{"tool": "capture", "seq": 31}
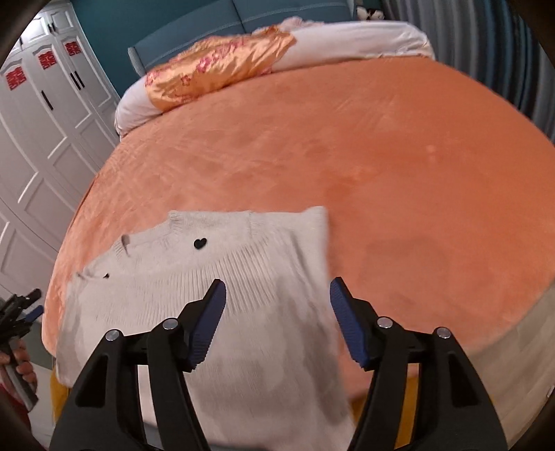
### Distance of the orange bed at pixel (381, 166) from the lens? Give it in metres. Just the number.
0.266

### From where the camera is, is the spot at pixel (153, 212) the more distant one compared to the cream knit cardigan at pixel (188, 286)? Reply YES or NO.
YES

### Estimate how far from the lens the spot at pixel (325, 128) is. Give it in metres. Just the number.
0.356

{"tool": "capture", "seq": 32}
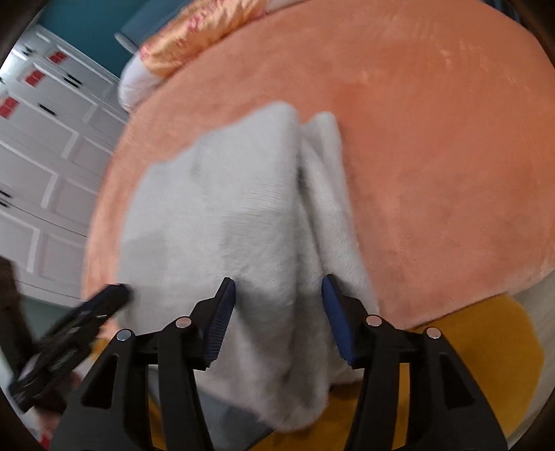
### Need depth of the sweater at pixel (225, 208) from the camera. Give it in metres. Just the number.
0.139

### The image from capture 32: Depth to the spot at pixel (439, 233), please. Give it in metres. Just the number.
0.120

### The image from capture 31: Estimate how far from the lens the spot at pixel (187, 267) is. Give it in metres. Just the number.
0.238

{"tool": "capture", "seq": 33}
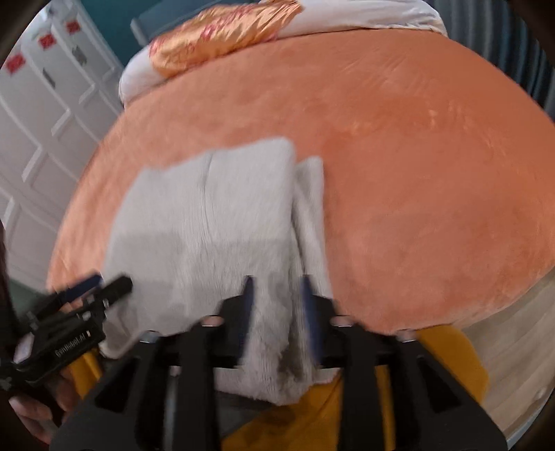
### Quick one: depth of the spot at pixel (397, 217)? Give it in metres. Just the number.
0.186

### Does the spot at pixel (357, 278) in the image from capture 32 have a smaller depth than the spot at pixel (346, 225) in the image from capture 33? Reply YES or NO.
YES

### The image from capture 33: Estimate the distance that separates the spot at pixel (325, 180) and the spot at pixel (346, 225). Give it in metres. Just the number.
0.061

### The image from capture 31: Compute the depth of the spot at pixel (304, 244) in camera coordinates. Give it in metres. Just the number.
0.214

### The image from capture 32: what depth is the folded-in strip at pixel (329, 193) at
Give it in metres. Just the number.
0.131

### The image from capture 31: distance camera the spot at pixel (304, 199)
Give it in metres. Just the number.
0.266

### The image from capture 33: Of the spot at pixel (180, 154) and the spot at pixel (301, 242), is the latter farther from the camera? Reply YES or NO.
NO

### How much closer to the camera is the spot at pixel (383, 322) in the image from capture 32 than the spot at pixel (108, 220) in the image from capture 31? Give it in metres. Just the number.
0.342

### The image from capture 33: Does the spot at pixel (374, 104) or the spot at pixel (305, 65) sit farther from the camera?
spot at pixel (305, 65)

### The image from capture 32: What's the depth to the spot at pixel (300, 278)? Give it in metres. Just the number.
0.116

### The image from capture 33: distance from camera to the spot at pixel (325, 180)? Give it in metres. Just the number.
0.229

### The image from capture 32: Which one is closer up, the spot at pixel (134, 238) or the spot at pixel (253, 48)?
spot at pixel (134, 238)

